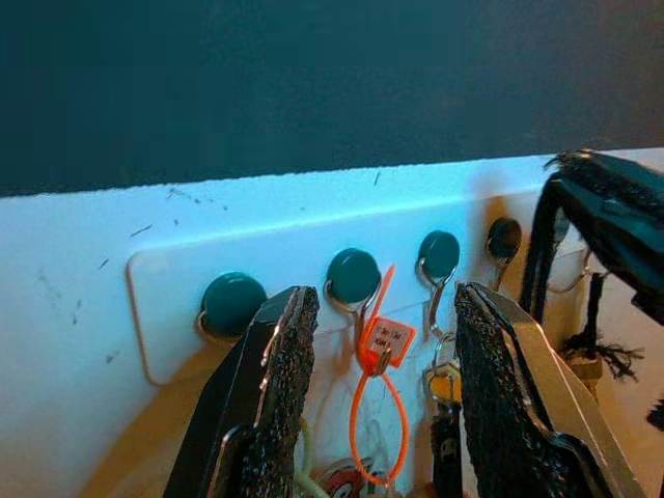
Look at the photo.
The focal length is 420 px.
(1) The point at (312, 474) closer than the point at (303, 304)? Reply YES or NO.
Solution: NO
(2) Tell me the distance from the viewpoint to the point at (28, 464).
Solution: The point at (28, 464) has a depth from the camera of 8.5cm.
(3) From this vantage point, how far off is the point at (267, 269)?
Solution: The camera's distance to the point at (267, 269) comes out to 10.4cm.
